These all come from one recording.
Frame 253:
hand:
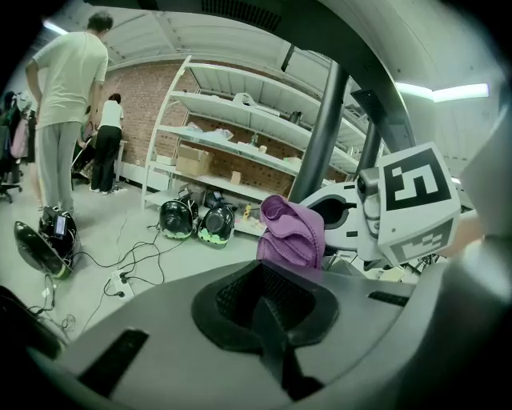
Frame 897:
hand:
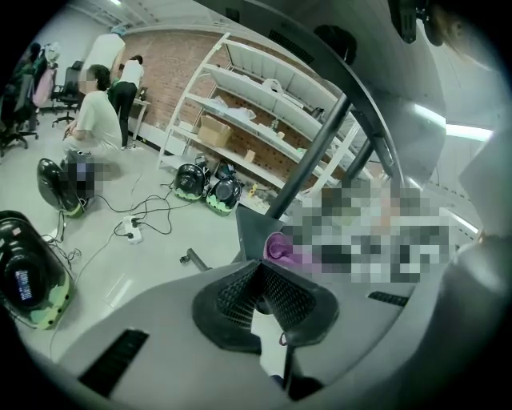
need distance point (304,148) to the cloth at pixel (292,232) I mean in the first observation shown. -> 1.953 meters
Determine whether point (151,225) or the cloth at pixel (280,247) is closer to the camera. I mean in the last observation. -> The cloth at pixel (280,247)
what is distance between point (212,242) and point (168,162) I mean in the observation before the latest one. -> 1.028 meters
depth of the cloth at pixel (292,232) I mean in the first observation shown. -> 0.130 meters
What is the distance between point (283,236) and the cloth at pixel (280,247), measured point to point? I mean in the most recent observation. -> 0.015 meters
